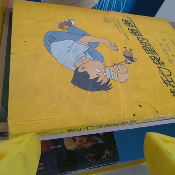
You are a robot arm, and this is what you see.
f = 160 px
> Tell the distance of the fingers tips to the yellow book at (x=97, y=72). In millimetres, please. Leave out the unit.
71
